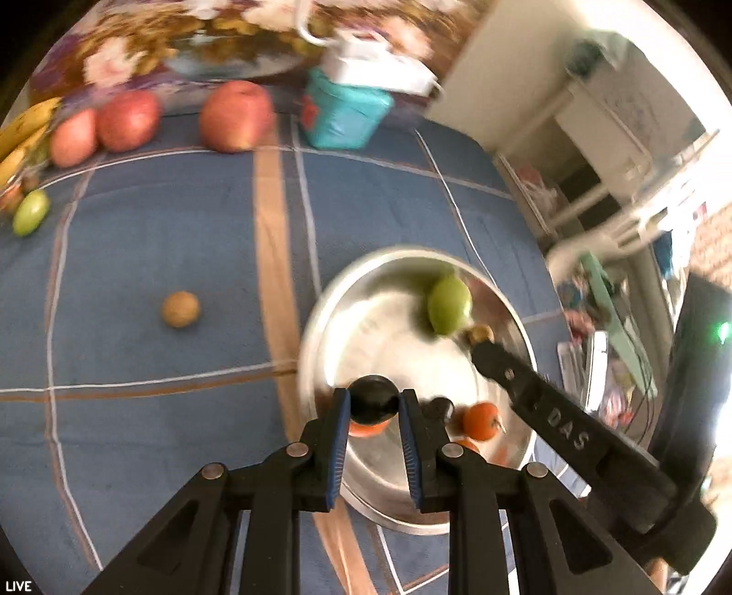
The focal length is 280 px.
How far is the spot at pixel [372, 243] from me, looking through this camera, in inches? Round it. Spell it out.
ten inches
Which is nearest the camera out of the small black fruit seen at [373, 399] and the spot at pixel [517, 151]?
the small black fruit seen at [373, 399]
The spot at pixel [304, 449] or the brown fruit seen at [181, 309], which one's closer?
the spot at pixel [304, 449]
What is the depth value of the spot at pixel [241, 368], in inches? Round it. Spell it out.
seven inches
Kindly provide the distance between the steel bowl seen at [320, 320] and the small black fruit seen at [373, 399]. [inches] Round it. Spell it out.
three inches
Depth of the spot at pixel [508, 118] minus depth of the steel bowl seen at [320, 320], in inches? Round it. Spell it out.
nine inches
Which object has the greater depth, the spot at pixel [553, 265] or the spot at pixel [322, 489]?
the spot at pixel [553, 265]
